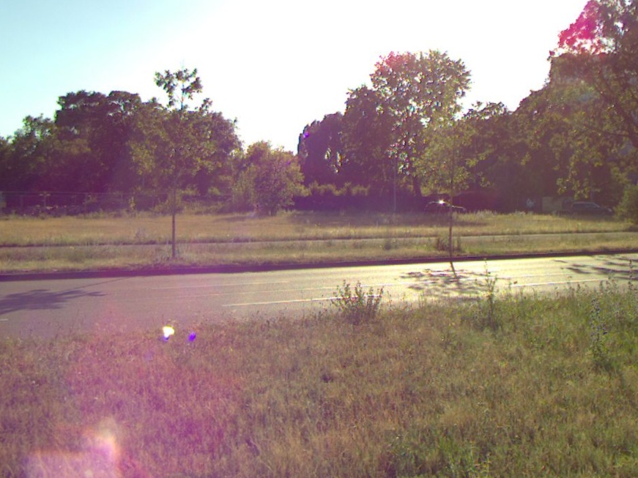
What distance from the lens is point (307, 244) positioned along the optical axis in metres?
23.6

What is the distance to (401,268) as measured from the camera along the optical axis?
17.5 metres

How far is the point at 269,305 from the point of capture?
1073 cm

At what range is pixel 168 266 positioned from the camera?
55.0 ft

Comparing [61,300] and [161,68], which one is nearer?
[61,300]

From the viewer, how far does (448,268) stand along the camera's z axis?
17.2 m

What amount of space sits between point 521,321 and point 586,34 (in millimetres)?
22856

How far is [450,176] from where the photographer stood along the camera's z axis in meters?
24.0

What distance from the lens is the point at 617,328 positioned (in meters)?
6.95

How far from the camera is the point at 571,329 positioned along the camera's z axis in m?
6.79

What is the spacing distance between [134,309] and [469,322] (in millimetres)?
4939

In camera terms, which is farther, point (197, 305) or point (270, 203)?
point (270, 203)

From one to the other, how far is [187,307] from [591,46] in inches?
890

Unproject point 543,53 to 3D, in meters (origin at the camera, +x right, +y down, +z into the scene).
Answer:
(8.50, -6.82, 27.79)

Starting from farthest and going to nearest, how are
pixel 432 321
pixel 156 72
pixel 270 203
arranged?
pixel 270 203, pixel 156 72, pixel 432 321

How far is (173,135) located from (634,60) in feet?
61.0

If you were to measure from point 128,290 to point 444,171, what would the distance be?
43.8 ft

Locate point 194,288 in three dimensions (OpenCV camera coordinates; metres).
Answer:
(-2.30, 0.87, 13.16)

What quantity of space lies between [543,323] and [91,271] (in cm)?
1131

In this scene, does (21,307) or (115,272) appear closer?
(21,307)

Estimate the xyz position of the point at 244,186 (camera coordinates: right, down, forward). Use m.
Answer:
(-7.45, -5.01, 70.35)

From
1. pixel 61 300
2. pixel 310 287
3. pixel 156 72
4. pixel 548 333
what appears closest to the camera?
pixel 548 333

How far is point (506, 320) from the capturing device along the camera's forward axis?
747cm
